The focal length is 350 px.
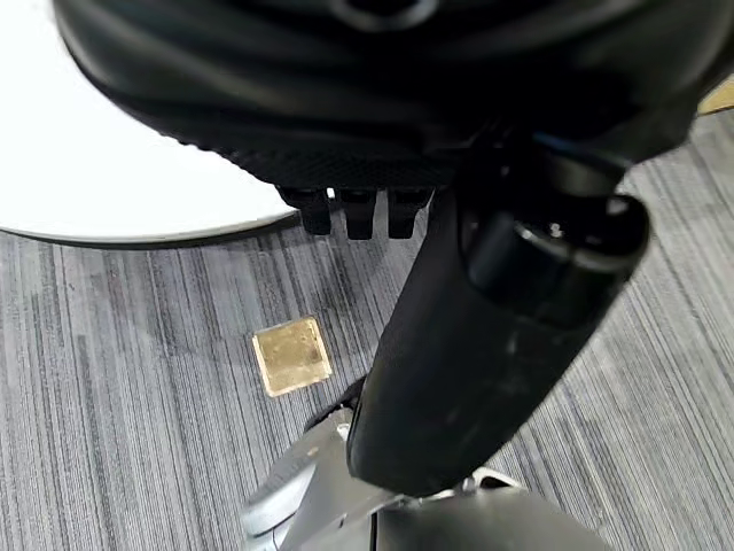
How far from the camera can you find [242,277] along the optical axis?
2.191ft

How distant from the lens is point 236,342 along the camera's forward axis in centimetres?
63.7

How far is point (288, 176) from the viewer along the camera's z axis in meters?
0.076

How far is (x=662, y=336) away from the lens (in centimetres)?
66.1

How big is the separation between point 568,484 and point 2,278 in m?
1.106

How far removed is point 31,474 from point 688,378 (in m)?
1.173

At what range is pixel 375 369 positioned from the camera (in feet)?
0.241

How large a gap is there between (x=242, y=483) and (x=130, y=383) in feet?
0.875

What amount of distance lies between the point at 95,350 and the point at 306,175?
2.501 ft

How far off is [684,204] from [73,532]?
1.287 metres

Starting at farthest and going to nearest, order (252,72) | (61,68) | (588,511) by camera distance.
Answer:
(588,511)
(61,68)
(252,72)

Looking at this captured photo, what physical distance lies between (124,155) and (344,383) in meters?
0.458

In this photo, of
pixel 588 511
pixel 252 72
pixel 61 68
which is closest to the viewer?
pixel 252 72

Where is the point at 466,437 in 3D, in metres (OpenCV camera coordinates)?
(0.015, 0.027, 0.063)

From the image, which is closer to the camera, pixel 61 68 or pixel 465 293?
pixel 465 293

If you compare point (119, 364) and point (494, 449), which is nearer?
point (494, 449)

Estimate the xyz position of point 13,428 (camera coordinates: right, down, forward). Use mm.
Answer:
(-647, 245, 593)

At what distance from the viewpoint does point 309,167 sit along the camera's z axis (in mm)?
71

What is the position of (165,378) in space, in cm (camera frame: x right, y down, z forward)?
(-38.9, 16.0, 61.9)

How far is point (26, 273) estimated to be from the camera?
66.0 centimetres

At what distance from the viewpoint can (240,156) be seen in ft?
0.229

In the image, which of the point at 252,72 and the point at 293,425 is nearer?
the point at 252,72

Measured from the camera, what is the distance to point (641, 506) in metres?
0.587
